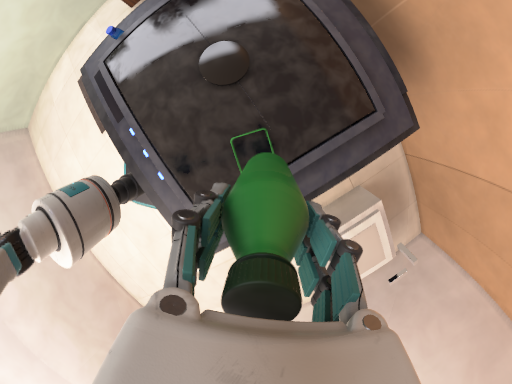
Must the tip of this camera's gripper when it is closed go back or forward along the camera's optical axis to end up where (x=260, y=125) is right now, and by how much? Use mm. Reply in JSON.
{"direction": "forward", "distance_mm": 290}

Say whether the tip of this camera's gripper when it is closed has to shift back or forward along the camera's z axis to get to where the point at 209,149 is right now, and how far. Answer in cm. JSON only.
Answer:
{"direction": "forward", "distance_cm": 31.1}

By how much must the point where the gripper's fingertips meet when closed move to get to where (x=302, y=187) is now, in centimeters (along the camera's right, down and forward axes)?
(11.9, -4.0, 36.4)

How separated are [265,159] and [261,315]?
158 mm

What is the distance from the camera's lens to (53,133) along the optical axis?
4.165ft

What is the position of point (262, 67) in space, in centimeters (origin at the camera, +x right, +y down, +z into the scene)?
(1.5, -29.1, 39.1)

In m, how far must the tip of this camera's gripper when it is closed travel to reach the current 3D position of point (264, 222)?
0.049

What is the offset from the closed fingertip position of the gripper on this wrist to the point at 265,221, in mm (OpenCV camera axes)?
(-1, -13, -47)

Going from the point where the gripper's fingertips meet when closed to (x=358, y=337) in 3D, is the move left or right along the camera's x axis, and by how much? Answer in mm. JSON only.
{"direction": "right", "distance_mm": 24}

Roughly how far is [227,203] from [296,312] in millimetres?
82

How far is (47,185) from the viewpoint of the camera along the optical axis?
4.698 ft

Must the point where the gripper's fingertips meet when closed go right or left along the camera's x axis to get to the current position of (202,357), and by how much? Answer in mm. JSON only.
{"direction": "left", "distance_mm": 17}

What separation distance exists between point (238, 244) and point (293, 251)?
0.029 m

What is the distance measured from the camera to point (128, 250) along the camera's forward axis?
167.3 cm

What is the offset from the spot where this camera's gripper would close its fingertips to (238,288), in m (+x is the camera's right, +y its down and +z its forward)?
(-0.012, 0.006, -0.084)

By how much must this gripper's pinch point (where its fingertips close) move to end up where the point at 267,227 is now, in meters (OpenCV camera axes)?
(0.000, -0.010, -0.050)

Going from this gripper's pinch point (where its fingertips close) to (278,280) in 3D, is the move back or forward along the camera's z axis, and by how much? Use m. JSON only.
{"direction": "back", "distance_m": 0.083}

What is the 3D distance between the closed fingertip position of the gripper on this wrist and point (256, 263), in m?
0.076

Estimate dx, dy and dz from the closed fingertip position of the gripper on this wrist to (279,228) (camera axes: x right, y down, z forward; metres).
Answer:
(0.007, -0.010, -0.048)

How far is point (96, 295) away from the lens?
1476 mm
